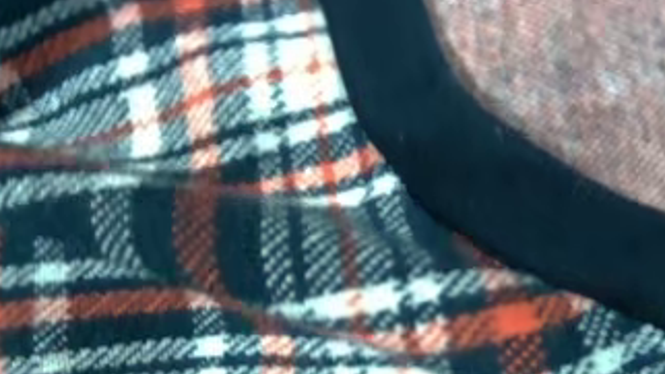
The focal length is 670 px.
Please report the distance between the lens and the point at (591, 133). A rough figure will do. I'd say 0.11m.
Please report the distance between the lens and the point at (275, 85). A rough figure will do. I'd say 0.12m.
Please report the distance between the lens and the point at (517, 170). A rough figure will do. I'd say 0.10m.
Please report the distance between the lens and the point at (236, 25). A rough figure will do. I'd say 0.12m.
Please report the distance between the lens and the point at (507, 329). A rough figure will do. I'd say 0.09m.
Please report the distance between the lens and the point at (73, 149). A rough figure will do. I'd say 0.12m.
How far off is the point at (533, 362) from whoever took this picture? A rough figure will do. It's about 0.09m away.
